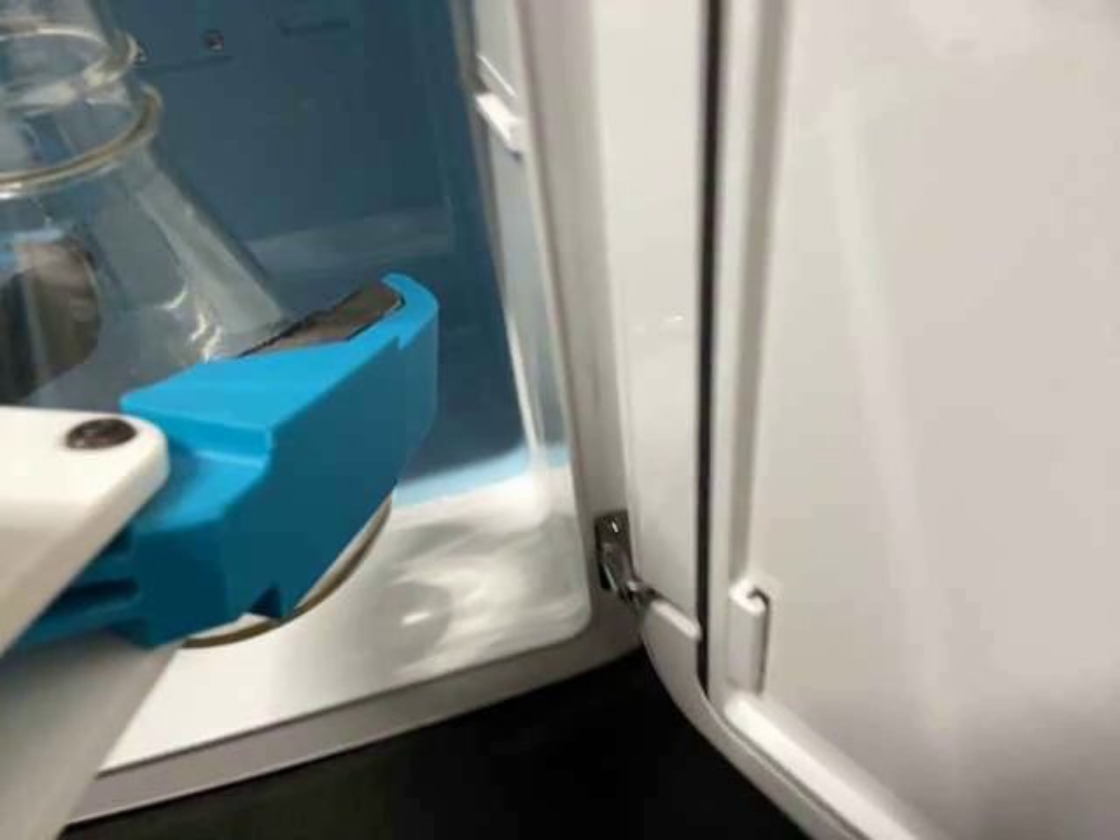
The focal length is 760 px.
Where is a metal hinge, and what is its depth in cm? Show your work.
Pixel: (620, 578)
Endpoints: (602, 515), (634, 608)
Size in pixels = √((634 - 602)² + (608 - 515)²) = 98 px
Actual size ≈ 3.0 cm
Distance = focal length · actual size / size in pixels = 760 · 3.0 / 98 = 23.3 cm
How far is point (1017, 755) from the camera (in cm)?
14.8
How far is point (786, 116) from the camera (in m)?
0.126
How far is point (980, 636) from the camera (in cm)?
14.3
